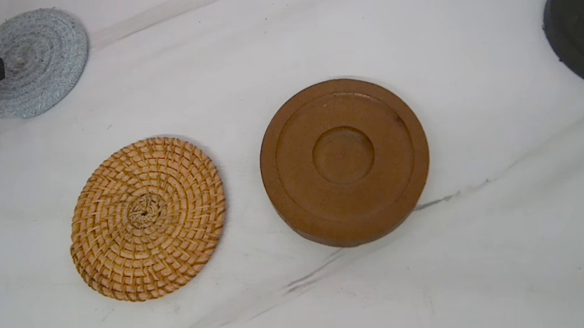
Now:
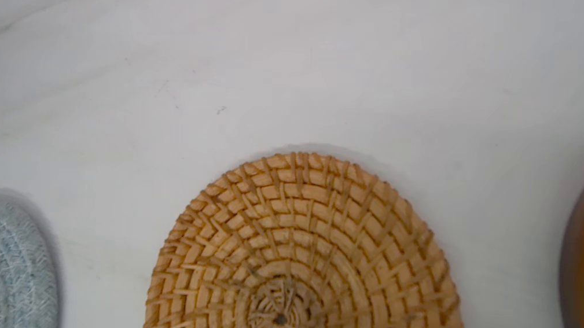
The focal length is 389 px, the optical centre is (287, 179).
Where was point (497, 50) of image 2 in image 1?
[237, 83]
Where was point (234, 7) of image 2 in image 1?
[113, 76]
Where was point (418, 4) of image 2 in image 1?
[204, 67]
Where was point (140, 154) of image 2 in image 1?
[62, 156]
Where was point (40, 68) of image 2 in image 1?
out of view
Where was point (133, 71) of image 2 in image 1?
[55, 114]
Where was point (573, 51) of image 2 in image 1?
[266, 81]
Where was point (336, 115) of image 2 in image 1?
[169, 120]
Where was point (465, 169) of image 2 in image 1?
[226, 134]
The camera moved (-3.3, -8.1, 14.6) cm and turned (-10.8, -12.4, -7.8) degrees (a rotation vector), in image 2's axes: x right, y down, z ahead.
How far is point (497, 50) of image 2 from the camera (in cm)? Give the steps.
Match in image 1: (237, 83)
Lens distortion: small, but non-square pixels can throw off triangulation
Depth ≈ 13.2 cm
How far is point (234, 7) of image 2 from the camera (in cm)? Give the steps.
Match in image 1: (113, 76)
Lens distortion: small, but non-square pixels can throw off triangulation
Depth ≈ 16.9 cm
